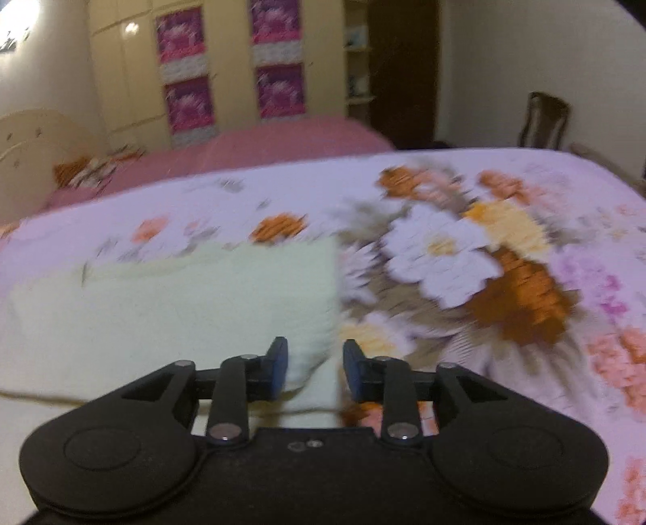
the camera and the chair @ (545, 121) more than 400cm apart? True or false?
False
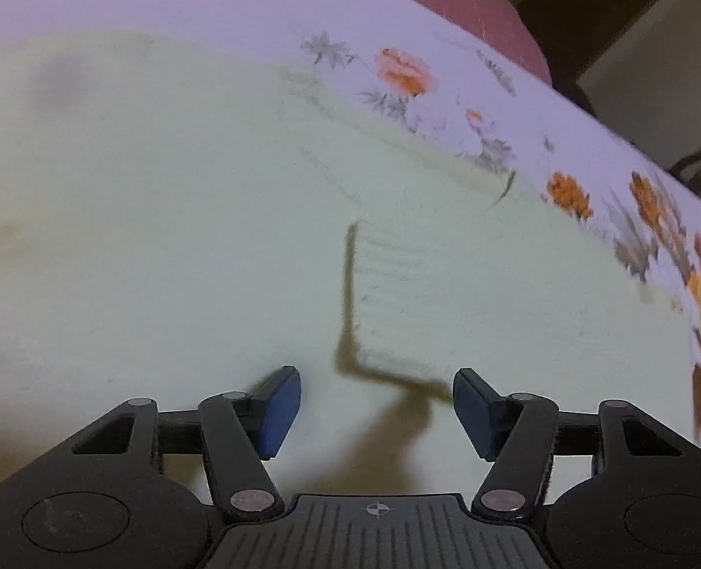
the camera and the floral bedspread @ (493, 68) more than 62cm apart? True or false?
False
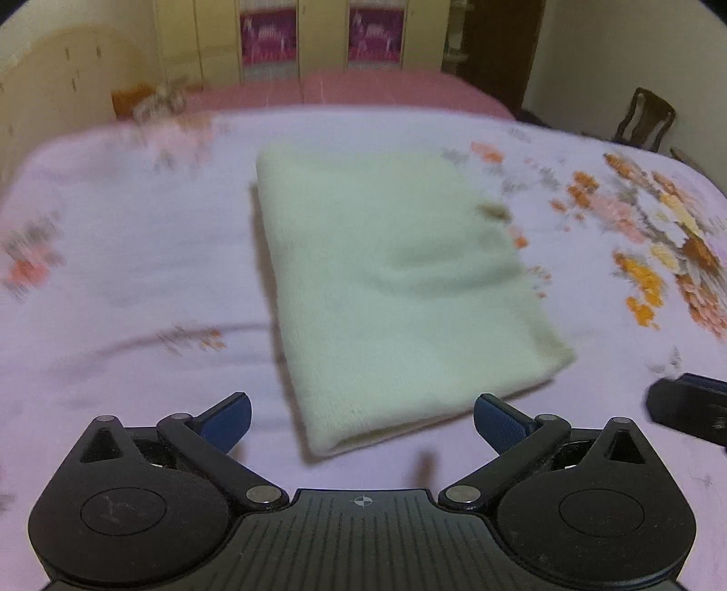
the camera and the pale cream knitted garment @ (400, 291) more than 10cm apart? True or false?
True
